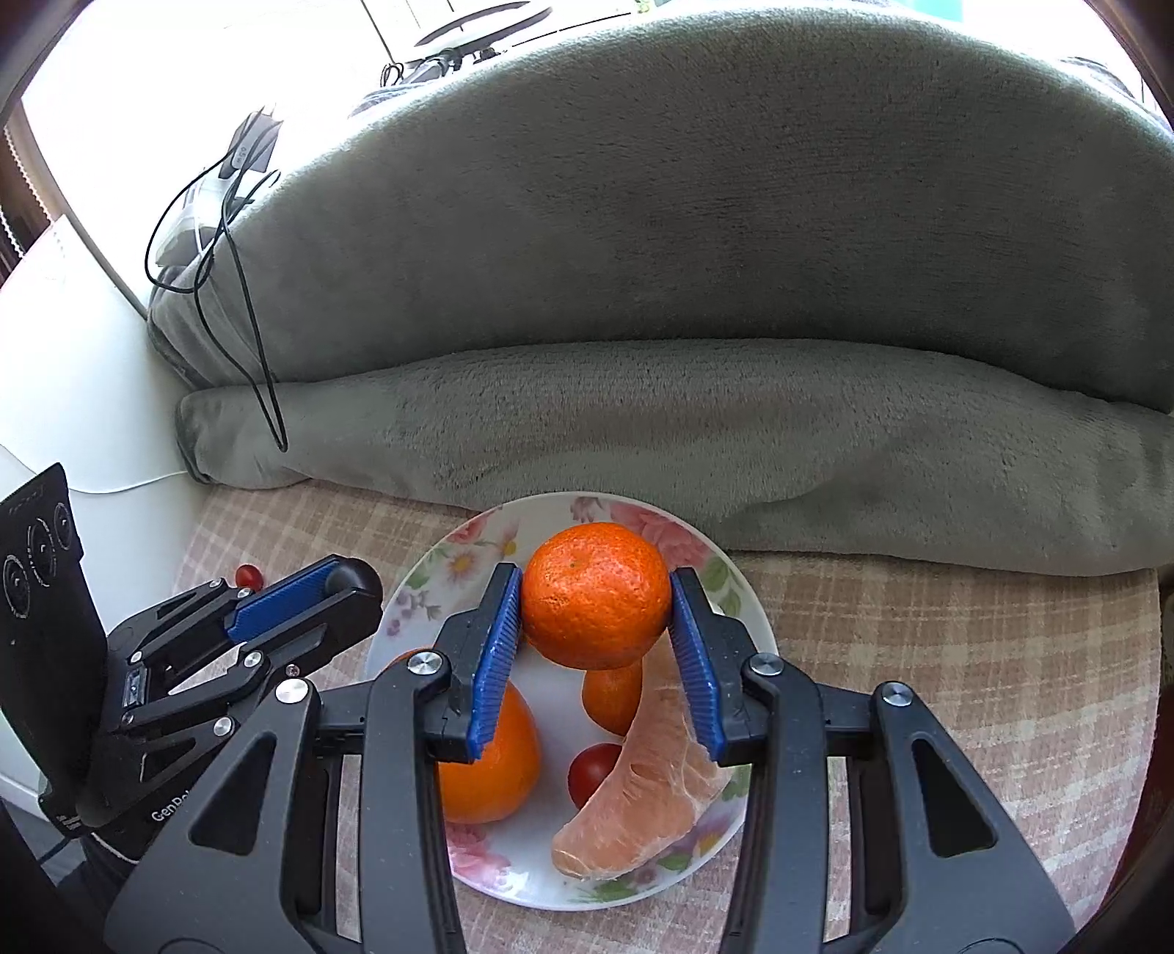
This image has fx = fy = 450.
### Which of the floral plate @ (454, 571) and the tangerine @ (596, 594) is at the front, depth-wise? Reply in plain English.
The tangerine.

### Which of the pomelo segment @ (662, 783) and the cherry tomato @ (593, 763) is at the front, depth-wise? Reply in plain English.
The pomelo segment.

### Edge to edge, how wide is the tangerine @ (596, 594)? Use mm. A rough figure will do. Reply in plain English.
Maybe 37 millimeters.

